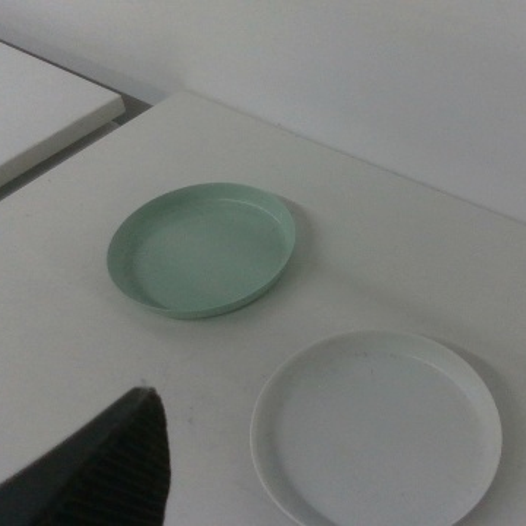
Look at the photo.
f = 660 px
Question: Which is it in the photo: is the white bowl at (x=377, y=431) up or down from the green bowl at (x=202, y=249)?
Answer: down

Question: right or left: where does the white bowl at (x=377, y=431) have to go to get to the green bowl at (x=202, y=249)?
Answer: left

Question: Does the green bowl at (x=202, y=249) measure over 300 mm across?
Answer: no

